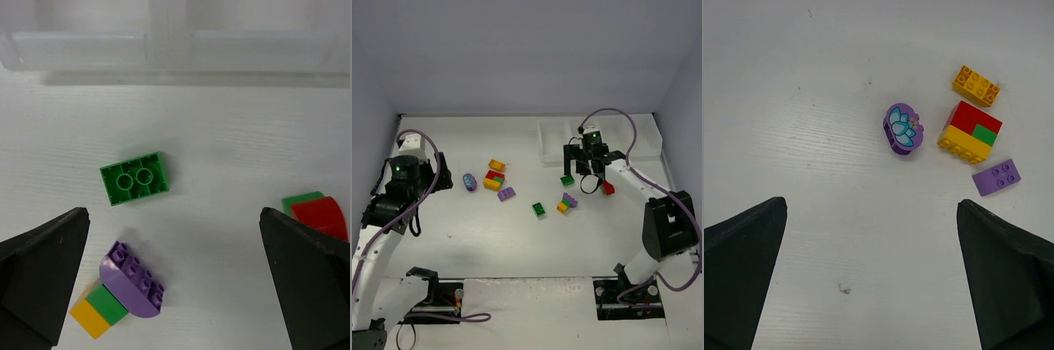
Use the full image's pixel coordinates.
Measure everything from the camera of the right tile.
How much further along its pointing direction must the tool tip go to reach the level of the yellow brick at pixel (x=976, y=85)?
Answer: 27.0 centimetres
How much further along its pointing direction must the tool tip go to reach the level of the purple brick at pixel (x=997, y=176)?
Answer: 16.2 centimetres
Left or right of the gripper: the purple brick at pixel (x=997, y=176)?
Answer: right
